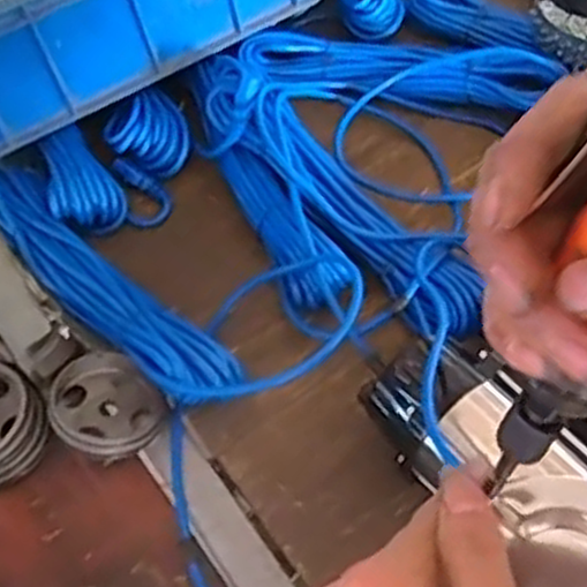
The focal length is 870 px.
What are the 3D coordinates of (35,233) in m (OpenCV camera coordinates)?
(-0.235, -0.056, 0.808)

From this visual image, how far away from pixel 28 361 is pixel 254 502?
21.2 centimetres

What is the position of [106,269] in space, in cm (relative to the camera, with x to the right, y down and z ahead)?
(-16.3, -2.2, 77.4)

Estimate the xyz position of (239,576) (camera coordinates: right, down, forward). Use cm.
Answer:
(-3.9, 20.7, 65.4)

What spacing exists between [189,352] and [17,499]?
0.187 metres

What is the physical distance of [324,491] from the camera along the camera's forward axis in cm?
68.4

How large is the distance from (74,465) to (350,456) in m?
0.228

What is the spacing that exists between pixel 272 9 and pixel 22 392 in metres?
0.461

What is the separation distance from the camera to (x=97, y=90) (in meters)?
0.866

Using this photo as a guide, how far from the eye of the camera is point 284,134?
0.799 m

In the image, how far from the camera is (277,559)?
0.668m

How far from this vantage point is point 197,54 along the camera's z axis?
2.896ft

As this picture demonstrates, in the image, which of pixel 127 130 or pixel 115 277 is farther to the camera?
pixel 127 130

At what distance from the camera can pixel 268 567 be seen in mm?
657

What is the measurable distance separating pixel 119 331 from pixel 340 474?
21.6cm

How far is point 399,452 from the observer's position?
66.2 cm

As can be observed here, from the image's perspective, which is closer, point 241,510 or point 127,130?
point 241,510

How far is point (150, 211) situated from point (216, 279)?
0.095m

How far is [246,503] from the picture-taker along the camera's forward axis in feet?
2.274

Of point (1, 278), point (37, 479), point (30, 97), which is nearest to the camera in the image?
point (1, 278)

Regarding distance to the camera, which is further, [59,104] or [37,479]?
[59,104]

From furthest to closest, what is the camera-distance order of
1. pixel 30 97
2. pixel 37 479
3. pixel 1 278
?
1. pixel 30 97
2. pixel 37 479
3. pixel 1 278

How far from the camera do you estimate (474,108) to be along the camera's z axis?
881mm
